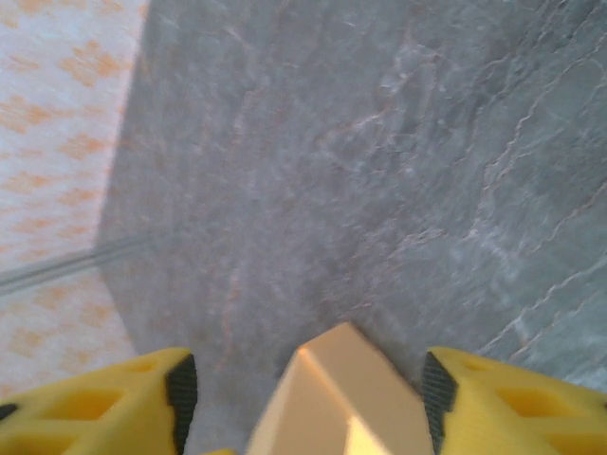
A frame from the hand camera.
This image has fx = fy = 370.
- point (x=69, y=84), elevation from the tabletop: 5.3 centimetres
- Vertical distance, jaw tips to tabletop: 10.9 centimetres
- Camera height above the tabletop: 16.0 centimetres
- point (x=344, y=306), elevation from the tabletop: 0.0 centimetres
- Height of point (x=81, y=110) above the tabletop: 4.0 centimetres
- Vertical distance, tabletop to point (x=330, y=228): 0.0 centimetres
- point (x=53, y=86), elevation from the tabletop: 6.7 centimetres
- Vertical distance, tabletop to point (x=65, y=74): 5.8 centimetres
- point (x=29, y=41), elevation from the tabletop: 8.4 centimetres
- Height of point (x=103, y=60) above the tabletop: 2.6 centimetres
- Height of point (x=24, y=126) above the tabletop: 9.3 centimetres
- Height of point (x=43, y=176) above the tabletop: 7.7 centimetres
